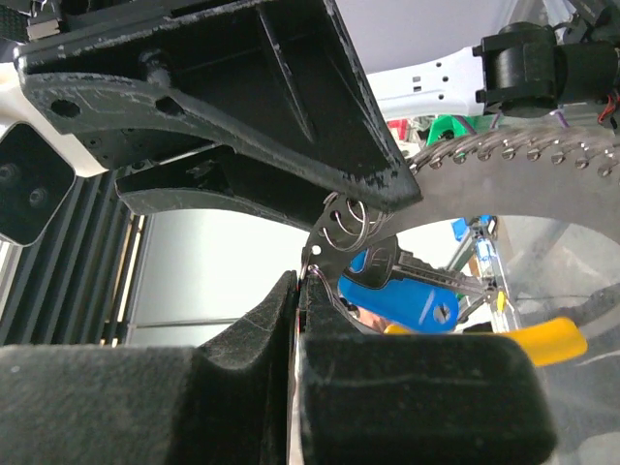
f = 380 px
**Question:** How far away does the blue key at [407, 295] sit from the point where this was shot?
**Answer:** 0.5 ft

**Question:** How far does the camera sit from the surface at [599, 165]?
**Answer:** 0.4 ft

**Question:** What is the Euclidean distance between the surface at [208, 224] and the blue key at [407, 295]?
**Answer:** 10.6 ft

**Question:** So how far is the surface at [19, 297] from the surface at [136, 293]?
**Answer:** 2.7 ft

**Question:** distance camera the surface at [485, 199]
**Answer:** 0.4 ft

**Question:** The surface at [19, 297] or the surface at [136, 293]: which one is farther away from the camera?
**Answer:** The surface at [136, 293]

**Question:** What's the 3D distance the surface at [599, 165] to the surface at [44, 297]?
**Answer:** 9.2 ft

